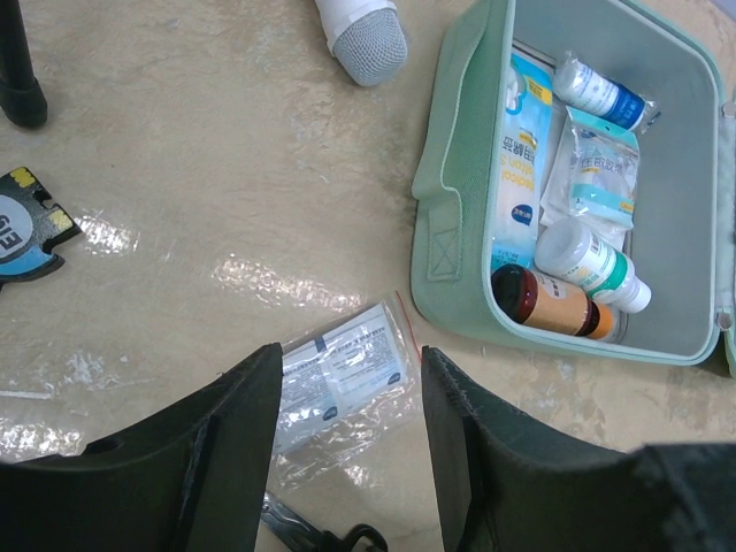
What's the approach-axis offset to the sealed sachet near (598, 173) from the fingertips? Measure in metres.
about 0.215 m
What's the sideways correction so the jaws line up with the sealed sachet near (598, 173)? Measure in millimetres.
right: 186 mm
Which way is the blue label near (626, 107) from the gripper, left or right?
right
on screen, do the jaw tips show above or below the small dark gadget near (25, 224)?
below
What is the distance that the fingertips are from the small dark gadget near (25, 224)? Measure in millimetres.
about 178 mm
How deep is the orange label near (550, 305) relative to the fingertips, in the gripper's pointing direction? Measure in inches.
about 4.3 in
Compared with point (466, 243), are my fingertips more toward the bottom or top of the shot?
bottom
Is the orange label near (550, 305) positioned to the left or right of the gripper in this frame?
right
